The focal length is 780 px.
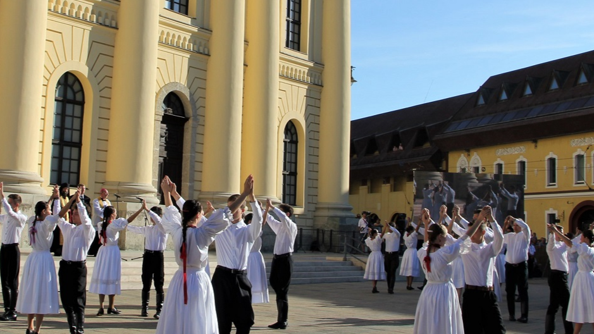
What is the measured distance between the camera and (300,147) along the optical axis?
32.2 meters

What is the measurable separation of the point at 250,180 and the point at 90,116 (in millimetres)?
16794

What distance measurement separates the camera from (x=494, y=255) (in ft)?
35.2

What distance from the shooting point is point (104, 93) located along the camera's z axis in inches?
964

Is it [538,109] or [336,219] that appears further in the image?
[538,109]

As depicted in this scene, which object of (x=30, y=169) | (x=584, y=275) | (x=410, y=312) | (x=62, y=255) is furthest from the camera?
(x=30, y=169)

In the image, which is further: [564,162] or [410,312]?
[564,162]

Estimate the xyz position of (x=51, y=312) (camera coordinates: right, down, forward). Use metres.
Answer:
(-3.34, 1.98, 10.66)

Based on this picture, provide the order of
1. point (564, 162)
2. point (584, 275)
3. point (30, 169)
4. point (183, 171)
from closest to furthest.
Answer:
point (584, 275)
point (30, 169)
point (183, 171)
point (564, 162)

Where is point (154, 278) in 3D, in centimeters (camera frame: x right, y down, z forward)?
(-264, 206, 1446)

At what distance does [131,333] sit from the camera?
11.9m

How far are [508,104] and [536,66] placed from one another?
4.02 meters

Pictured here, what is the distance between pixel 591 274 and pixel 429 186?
42.6ft

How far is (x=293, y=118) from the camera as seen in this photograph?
31723 mm

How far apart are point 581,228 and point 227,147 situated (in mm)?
28546

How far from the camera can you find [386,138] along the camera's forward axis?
66.2m

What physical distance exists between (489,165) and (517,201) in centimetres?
2724

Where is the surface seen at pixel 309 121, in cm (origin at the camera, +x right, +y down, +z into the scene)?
(53, -188, 3245)

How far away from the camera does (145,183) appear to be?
24.5m

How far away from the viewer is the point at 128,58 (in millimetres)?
24389

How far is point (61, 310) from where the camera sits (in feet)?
45.9

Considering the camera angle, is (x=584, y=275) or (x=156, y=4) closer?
(x=584, y=275)

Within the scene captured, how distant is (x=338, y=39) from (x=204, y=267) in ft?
83.2
